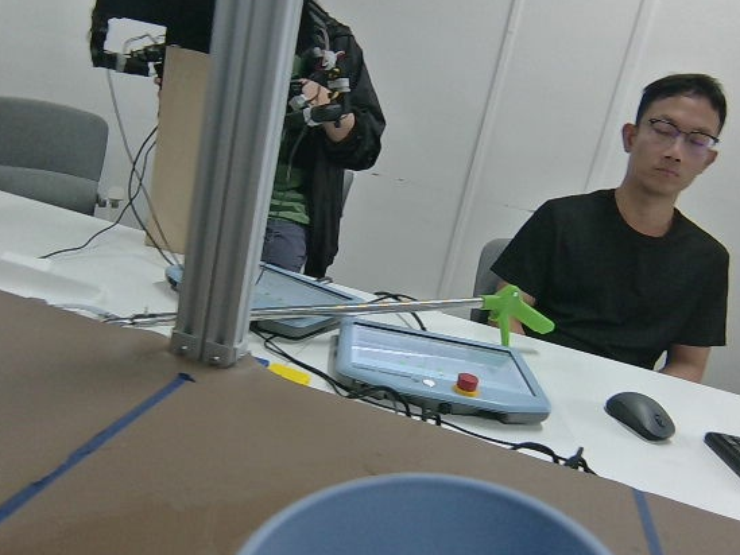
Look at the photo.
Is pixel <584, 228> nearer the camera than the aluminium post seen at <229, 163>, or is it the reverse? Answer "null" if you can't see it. The aluminium post seen at <229, 163>
